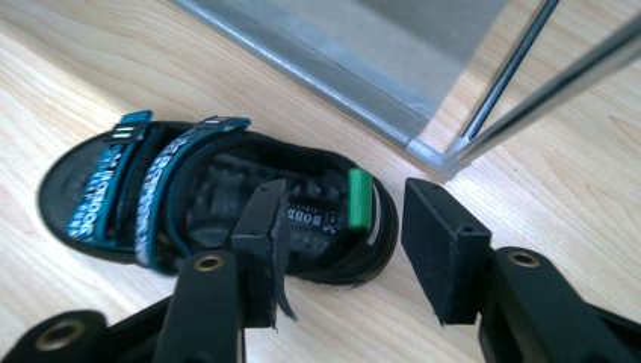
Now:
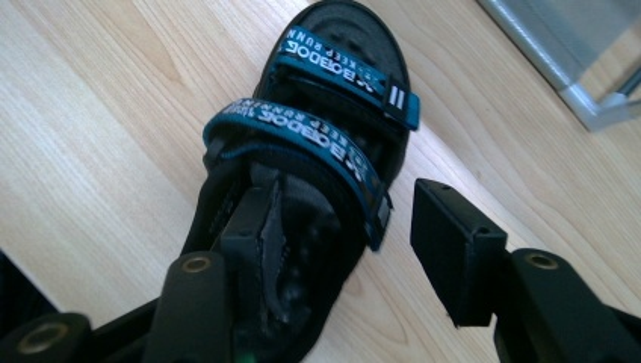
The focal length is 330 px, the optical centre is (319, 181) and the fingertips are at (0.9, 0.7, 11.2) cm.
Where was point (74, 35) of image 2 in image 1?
out of view
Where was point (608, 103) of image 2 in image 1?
[453, 150]
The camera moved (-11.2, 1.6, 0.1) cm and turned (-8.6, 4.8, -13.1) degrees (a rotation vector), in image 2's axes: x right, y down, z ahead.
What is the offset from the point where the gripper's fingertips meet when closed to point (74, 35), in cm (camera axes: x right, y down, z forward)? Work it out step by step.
In image 1: out of view, so can't triangulate
Estimated depth: about 17.6 cm
Right of the camera: about -13.2 cm
Down from the camera: about -7.9 cm
From the fingertips = (right, down, depth) - fingertips = (-13.2, -7.9, 17.6) - (0.9, 0.7, 11.2) = (-14.1, -8.6, 6.4) cm
Would the fingertips close on that exact spot? no
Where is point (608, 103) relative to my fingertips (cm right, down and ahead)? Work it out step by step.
In image 1: (453, 150)
Lens distortion: small
Without the rotation = (453, 150) rotated by (8.6, -4.8, 13.1) degrees = (433, 129)
Disparity in x = 433 - 608 = -175 px
Pixels from centre = 433 - 319 = 114 px
Depth = (focal length * move right - pixels from centre * move ahead) / disparity = (330 * (-11.2) - 114 * 0.1) / (-175) = (-3696 - 11.4) / (-175) = -3707.4 / (-175) = 21.2 cm
Right of the camera = (x - centre x) * depth / focal length = (608 - 319) * 21.2 / 330 = 18.6 cm
Down from the camera = (y - centre y) * depth / focal length = (103 - 181) * 21.2 / 330 = -5.0 cm
From the fingertips = (right, down, depth) - fingertips = (18.6, -5.0, 21.2) - (0.9, 0.7, 11.2) = (17.7, -5.7, 10.0) cm
Would the fingertips close on that exact spot? no
